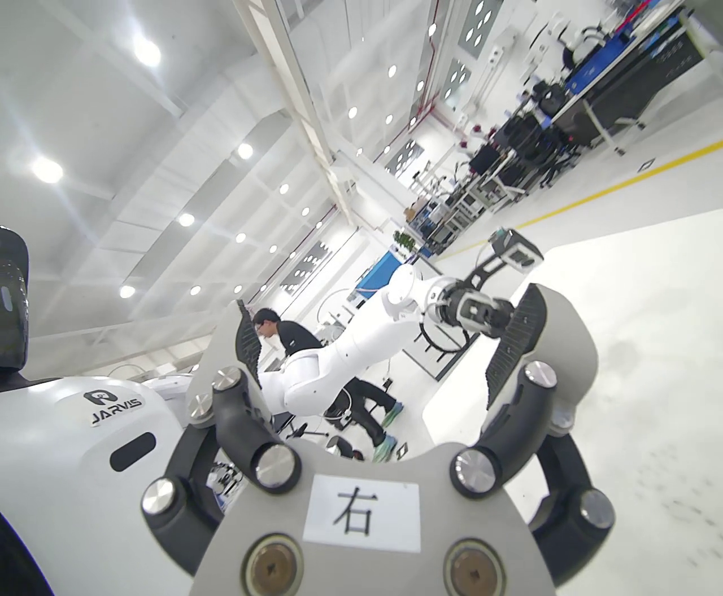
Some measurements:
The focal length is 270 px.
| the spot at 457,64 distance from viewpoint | 19.0 ft |
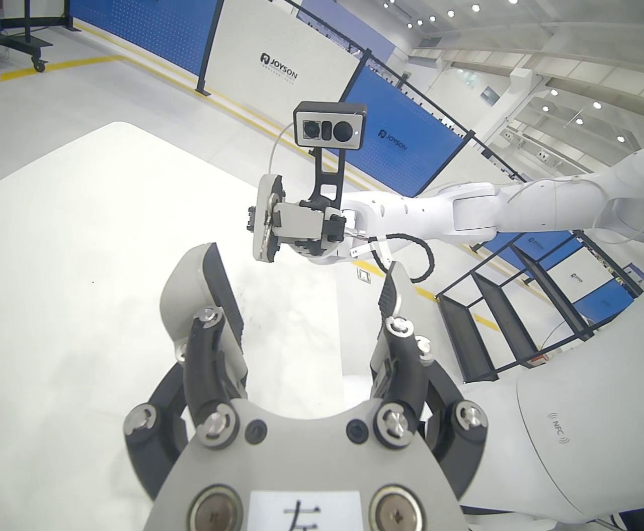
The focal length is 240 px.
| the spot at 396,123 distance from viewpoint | 8.9 ft |
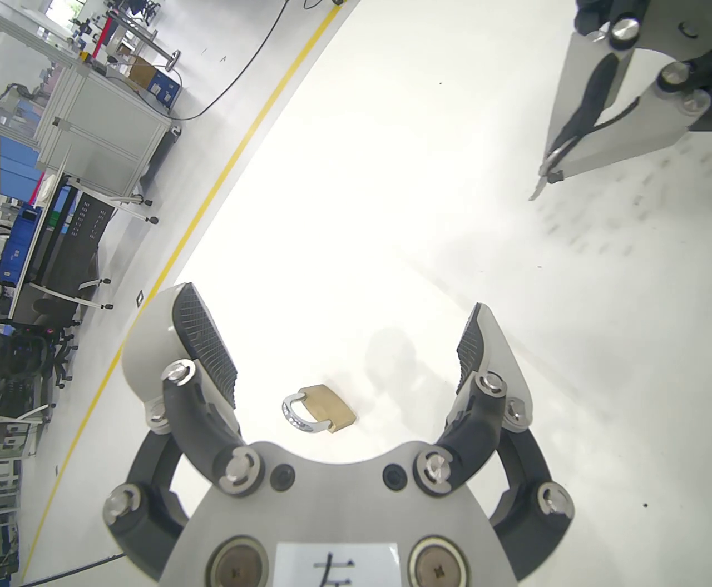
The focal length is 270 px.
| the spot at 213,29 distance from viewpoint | 8.9 ft |
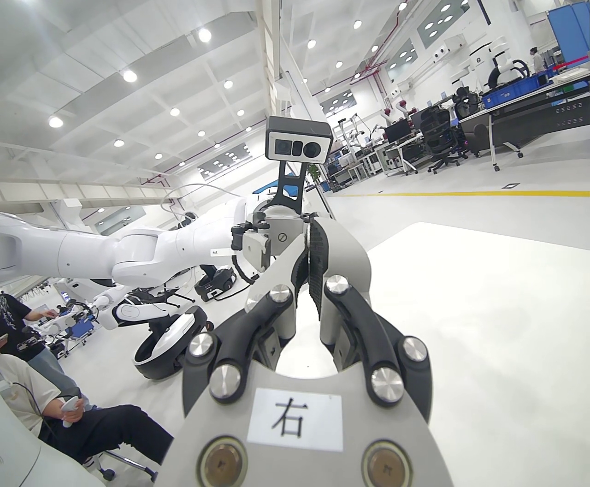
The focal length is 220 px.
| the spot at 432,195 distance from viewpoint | 10.1 ft |
